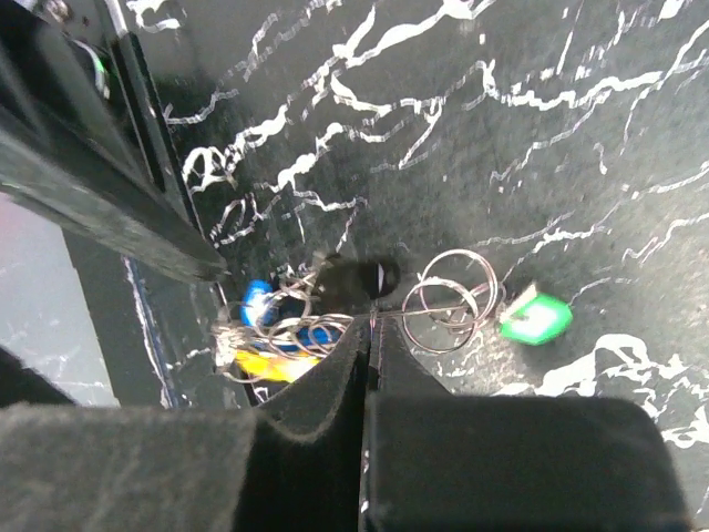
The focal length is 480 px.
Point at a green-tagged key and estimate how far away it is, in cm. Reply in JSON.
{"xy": [535, 320], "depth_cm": 21.8}
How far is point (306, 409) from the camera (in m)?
0.08
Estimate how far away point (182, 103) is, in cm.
32.1
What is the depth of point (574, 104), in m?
0.22
